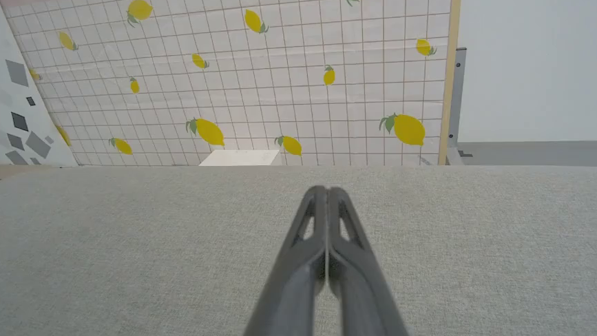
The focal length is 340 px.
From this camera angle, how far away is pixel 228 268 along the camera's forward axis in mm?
294

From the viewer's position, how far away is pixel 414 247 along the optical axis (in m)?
0.29

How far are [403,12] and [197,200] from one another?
24.73 inches

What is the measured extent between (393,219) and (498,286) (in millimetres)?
105

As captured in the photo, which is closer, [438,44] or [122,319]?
[122,319]

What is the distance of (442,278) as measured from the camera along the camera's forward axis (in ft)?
0.83

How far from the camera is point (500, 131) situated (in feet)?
3.26

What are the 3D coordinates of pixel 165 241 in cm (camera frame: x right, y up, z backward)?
(-12.9, -7.2, -34.0)

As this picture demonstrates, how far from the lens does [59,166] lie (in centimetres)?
129.6

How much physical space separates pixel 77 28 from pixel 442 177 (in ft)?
3.50

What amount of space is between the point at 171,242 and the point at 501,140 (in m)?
1.01

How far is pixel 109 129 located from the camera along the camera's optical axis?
1.14 meters

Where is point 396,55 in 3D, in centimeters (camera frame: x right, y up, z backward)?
(23.5, 26.7, -79.7)

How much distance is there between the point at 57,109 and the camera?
1150mm

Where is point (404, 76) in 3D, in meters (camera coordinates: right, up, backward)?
(0.259, 0.221, -0.816)

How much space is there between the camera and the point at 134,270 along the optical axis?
0.31m

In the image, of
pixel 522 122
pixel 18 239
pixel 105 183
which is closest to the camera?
pixel 18 239

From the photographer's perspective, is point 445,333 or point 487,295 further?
point 487,295

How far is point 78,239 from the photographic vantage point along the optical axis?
14.35 inches

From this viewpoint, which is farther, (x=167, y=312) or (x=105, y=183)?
(x=105, y=183)

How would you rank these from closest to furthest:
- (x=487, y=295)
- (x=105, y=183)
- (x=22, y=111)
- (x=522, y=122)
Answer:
(x=487, y=295)
(x=105, y=183)
(x=522, y=122)
(x=22, y=111)

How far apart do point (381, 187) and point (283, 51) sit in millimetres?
594

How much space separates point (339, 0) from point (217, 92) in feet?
1.36
